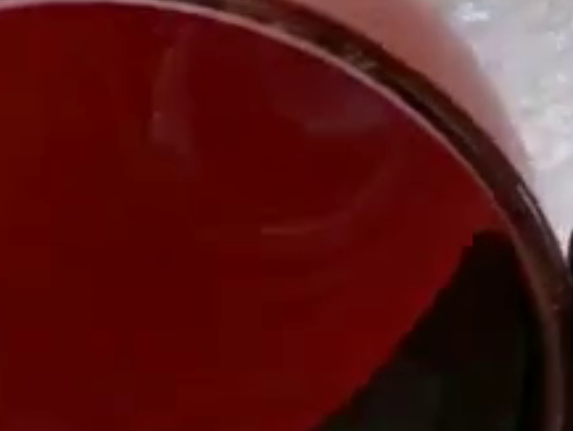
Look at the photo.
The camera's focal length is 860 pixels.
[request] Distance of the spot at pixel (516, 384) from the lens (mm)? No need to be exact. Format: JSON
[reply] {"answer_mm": 67}
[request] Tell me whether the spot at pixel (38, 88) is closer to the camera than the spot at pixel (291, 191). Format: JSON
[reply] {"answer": true}
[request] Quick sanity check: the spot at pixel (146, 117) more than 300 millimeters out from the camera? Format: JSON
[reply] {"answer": false}
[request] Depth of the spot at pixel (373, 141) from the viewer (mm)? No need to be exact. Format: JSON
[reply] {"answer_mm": 157}
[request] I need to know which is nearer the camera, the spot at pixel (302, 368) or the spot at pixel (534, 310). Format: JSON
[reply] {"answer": "spot at pixel (534, 310)"}
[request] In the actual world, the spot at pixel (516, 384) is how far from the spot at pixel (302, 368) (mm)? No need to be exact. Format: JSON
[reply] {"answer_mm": 74}
